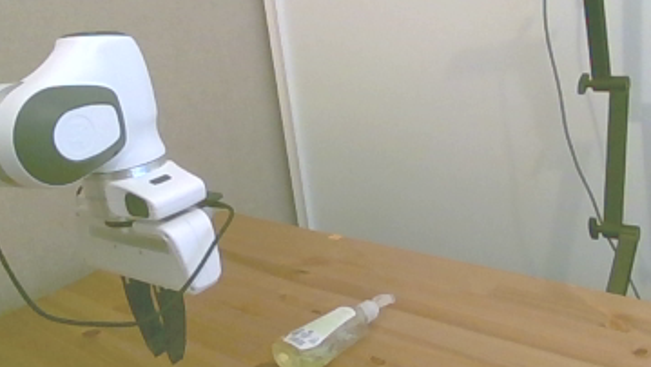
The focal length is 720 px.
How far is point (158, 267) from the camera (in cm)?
70.7
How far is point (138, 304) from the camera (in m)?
0.767
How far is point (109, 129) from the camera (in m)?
0.642
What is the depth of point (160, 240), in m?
0.696
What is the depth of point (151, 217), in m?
0.665
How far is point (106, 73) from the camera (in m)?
0.663
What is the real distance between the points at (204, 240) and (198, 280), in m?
0.037
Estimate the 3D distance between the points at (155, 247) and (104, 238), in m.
0.092
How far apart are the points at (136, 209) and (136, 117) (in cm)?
8.8
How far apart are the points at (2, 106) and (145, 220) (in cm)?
16.5
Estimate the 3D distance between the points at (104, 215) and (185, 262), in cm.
10.0
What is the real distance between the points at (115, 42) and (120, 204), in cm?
15.3
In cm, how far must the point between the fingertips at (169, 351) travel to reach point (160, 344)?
1.3
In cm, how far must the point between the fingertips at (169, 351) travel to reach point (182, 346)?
2.0
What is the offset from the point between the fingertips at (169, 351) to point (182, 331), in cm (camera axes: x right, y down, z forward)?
1.6, -2.5, -1.3
